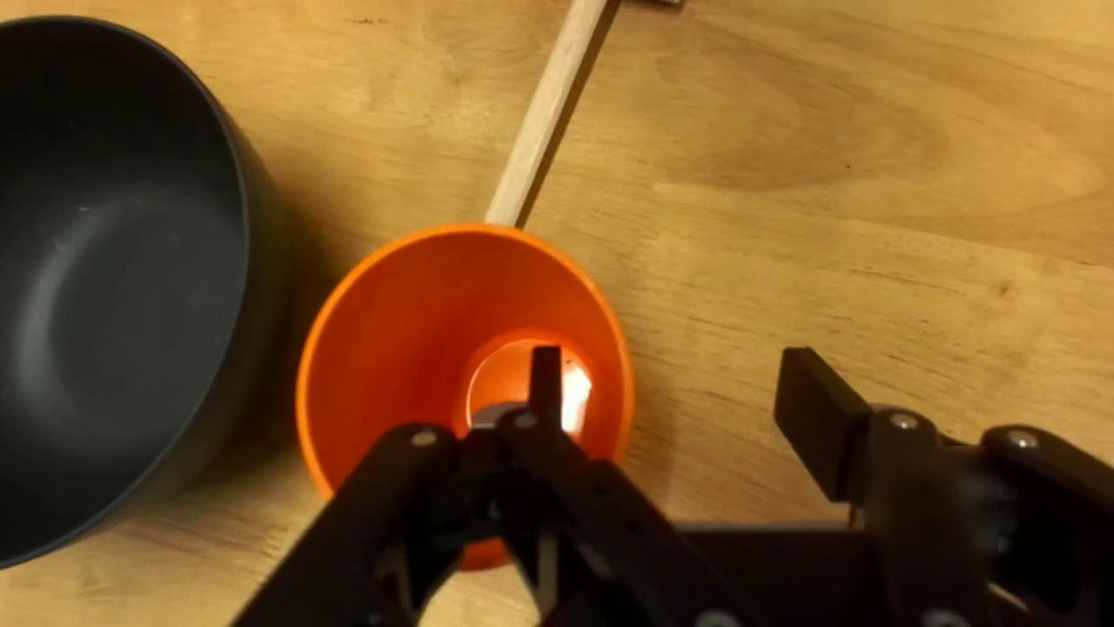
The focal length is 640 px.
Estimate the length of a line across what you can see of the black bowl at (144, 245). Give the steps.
True span ≈ 14.0 cm
Edge pixels: (143, 37), (143, 500)
Apparent span = 500 - 37 = 463 px
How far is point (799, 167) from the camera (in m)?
0.225
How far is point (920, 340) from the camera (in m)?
0.208
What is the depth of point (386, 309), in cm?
16.6
